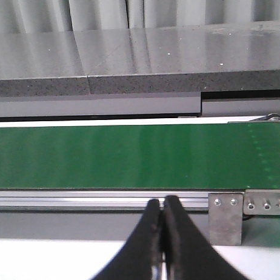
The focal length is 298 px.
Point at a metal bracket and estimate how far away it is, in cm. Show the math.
Position in the image: (225, 217)
Endpoints: (208, 219), (242, 219)
Size in pixels = 242 - 208 = 34 px
Actual size: about 3.4 cm
Depth = focal length * actual size / size in pixels = 298 * 3.4 / 34 = 29.8 cm
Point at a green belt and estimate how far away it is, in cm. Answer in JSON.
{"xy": [119, 157], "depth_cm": 35.6}
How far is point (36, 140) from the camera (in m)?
0.408
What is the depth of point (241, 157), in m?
0.340
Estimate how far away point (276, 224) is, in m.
0.342
